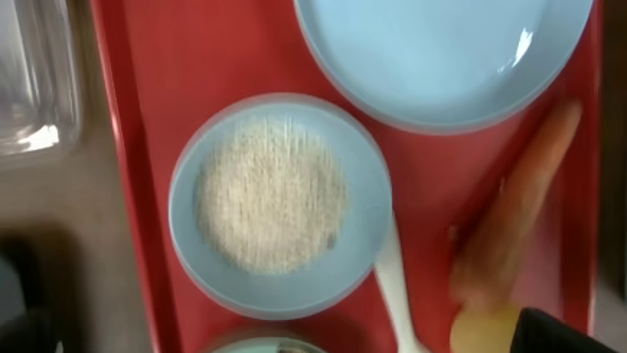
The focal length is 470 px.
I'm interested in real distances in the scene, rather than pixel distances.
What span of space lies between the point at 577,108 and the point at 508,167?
54 mm

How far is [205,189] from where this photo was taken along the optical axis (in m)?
0.27

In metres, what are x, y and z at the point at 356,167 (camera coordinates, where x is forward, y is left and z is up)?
(0.267, -0.024, 0.005)

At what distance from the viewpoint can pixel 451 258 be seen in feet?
1.06

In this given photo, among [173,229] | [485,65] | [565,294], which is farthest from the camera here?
[565,294]

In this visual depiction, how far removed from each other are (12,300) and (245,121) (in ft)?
0.53

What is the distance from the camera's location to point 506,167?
316 mm

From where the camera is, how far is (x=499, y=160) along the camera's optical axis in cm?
31.4

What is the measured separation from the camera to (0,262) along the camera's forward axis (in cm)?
24.0

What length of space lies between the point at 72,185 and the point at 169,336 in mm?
112

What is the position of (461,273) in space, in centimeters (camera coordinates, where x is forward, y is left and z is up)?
(29.7, -9.2, -6.0)

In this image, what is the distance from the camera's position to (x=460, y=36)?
0.952ft

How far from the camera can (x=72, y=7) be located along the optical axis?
249 mm

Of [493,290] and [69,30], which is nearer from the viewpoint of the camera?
[69,30]

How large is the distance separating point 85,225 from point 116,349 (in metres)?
0.09

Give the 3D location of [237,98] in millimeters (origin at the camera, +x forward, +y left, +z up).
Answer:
(276, 46, 46)

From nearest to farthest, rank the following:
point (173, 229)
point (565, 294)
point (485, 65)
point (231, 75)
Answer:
point (173, 229)
point (231, 75)
point (485, 65)
point (565, 294)

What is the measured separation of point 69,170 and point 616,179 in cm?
36.1

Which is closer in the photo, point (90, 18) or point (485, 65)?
point (90, 18)

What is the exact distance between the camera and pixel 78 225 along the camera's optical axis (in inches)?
10.88

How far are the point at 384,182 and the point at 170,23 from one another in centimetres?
15.0

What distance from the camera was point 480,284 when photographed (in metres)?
0.29
